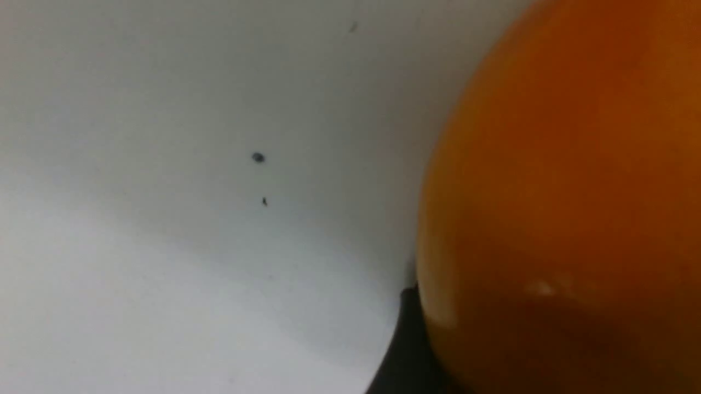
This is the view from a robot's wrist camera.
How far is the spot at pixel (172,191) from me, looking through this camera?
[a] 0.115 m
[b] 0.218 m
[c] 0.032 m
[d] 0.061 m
a
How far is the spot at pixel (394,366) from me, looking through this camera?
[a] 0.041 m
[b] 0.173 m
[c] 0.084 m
c
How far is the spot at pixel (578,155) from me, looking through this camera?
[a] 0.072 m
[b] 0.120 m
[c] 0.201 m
a
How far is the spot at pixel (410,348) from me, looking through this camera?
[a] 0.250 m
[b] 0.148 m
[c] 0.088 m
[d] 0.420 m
c
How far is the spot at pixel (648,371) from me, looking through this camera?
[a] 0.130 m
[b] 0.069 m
b
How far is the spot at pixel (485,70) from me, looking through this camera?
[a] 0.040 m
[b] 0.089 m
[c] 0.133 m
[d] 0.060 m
b
